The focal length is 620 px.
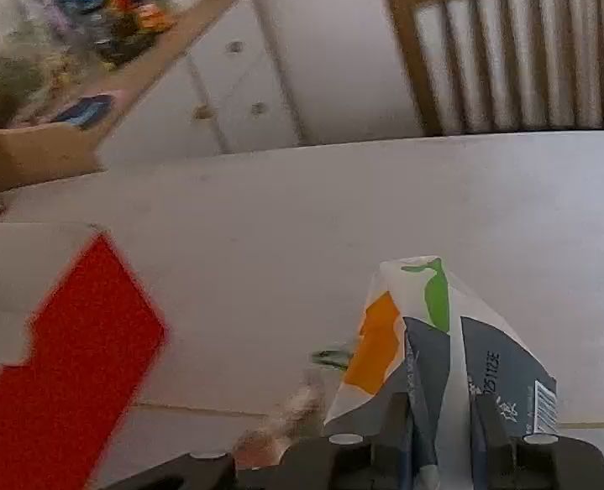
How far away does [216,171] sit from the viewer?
0.659m

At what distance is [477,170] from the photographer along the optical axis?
1.702 feet

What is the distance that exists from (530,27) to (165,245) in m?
0.758

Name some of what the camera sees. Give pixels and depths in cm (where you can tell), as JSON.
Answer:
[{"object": "pouch", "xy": [414, 336]}, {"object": "red box", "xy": [61, 372], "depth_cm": 39.0}]

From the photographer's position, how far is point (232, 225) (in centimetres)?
57.6

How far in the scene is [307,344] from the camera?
1.430 ft

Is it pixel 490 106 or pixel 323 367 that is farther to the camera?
pixel 490 106

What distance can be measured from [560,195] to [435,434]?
400 millimetres

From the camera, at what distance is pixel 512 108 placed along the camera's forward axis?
3.641 ft

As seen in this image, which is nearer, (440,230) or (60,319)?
(60,319)

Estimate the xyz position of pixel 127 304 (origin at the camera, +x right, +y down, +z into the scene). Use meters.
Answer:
(-0.130, 0.042, 0.449)

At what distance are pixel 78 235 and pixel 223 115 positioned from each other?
0.679 m

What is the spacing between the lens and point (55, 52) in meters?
1.007

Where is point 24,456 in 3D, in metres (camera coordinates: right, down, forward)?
(-0.182, 0.129, 0.356)

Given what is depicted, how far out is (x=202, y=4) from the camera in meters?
1.134

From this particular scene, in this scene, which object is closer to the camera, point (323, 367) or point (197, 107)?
point (323, 367)

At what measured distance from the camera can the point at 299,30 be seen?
124.3 cm

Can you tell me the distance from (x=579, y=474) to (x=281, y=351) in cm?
37.1
